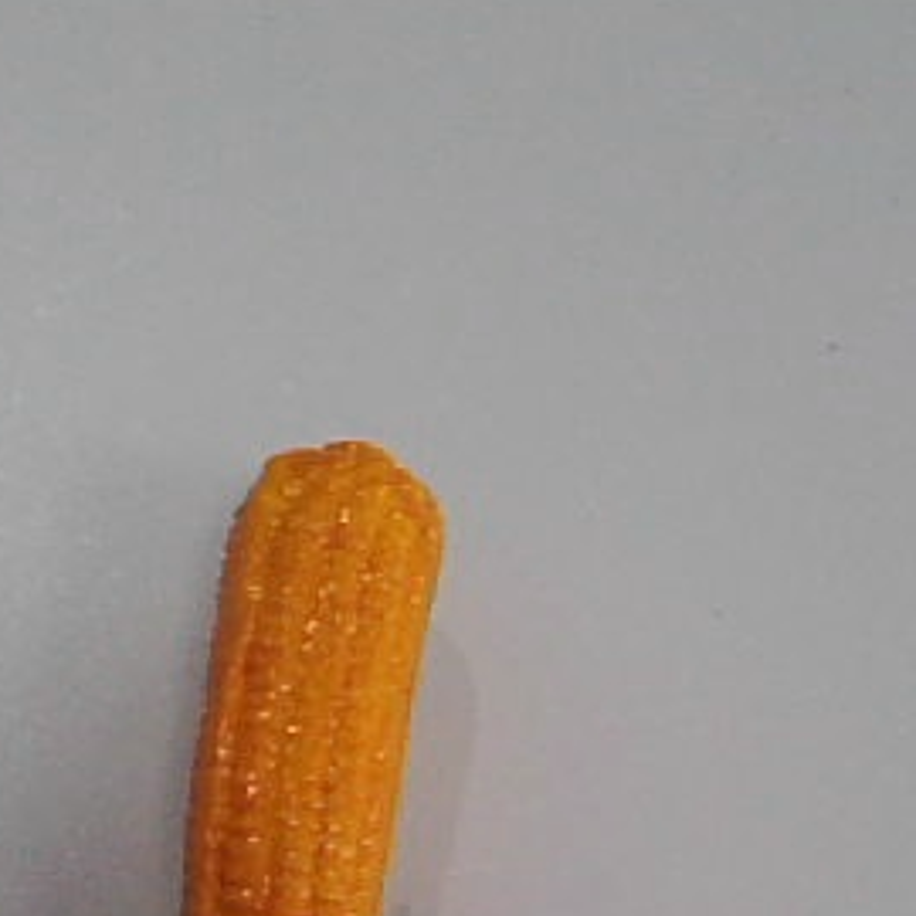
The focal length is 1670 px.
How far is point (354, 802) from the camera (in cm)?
32.1
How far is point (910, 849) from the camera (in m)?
0.361
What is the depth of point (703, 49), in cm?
46.0
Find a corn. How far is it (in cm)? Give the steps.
Pixel: (330, 568)
Opposite edges: (197, 750), (398, 783)
Span in pixels = √((398 − 197)² + (783 − 750)²) = 204 px
True span ≈ 4.0 cm
Distance = focal length × true span / span in pixels = 1670 × 4.0 / 204 = 32.7 cm
